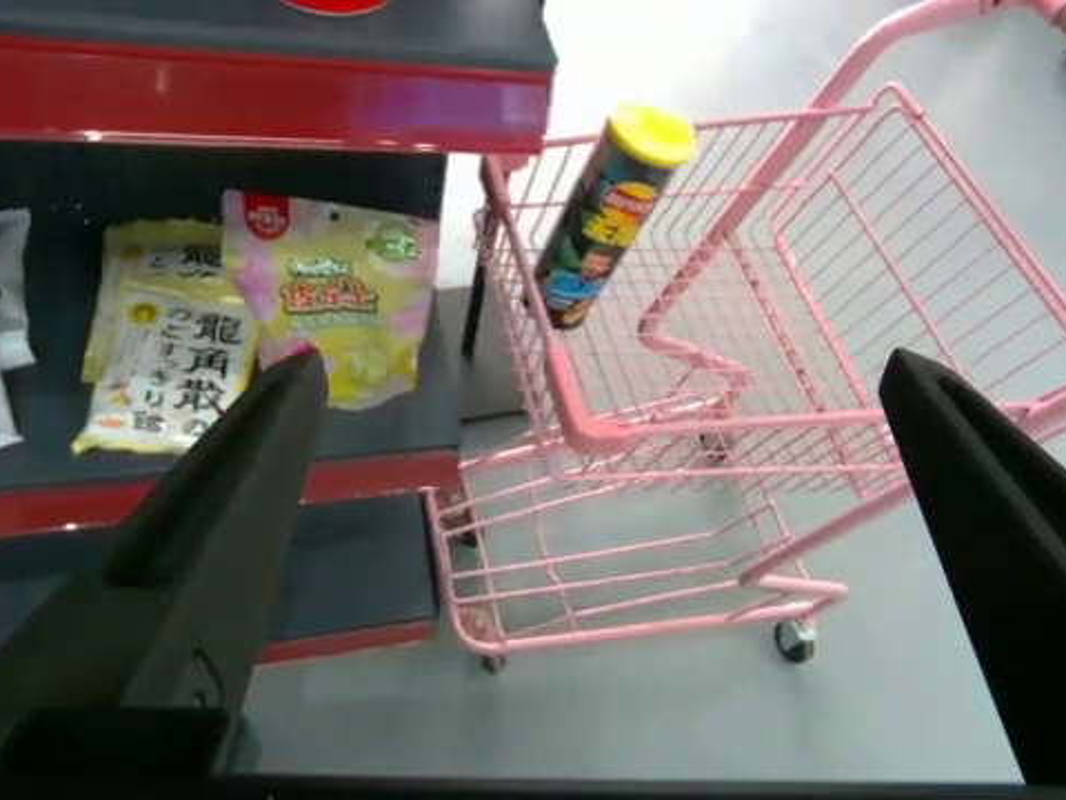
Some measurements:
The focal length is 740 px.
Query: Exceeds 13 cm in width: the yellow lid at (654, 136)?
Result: no
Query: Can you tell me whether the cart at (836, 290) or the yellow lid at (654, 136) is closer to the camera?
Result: the yellow lid
